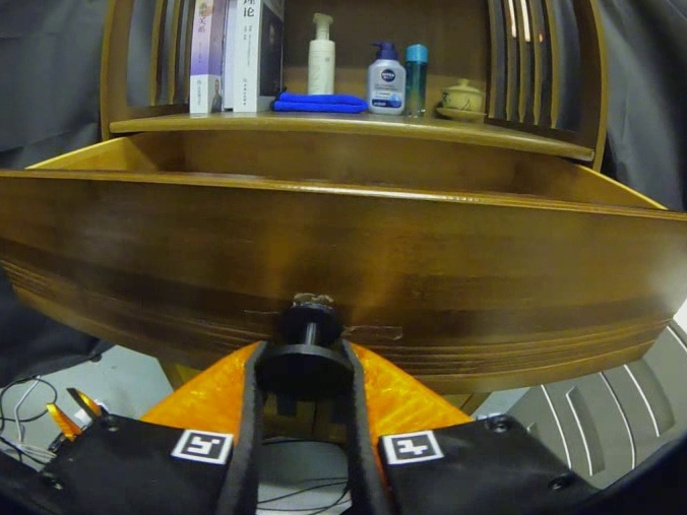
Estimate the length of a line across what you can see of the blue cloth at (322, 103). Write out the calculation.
Real span: about 13.2 cm
Edges: (272, 102), (366, 104)
Span in the image = sqrt((366 - 272)^2 + (104 - 102)^2) = 94 px
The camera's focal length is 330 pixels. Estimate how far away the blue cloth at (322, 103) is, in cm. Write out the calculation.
Distance from the camera = focal length * real span / span in the image = 330 * 13.2 / 94 = 46.3 cm
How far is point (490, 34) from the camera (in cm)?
46.6
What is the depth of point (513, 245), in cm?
12.8
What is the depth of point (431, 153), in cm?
37.9
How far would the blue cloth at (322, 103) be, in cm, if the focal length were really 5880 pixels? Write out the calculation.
Distance from the camera = focal length * real span / span in the image = 5880 * 13.2 / 94 = 825.7 cm
